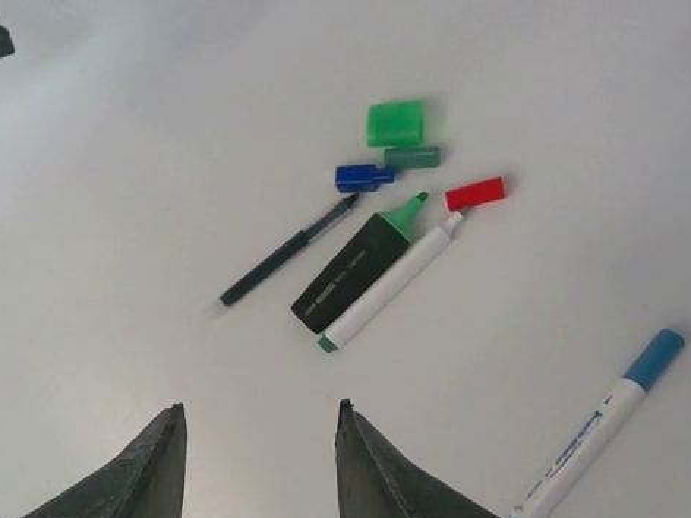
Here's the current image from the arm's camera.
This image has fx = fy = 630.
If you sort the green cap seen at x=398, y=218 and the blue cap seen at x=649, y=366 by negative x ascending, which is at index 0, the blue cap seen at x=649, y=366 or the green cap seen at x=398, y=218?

the blue cap

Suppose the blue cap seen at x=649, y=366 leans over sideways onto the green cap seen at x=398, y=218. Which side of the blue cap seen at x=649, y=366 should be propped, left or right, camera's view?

left

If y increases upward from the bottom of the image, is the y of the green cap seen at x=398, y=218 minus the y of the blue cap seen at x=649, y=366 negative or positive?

positive

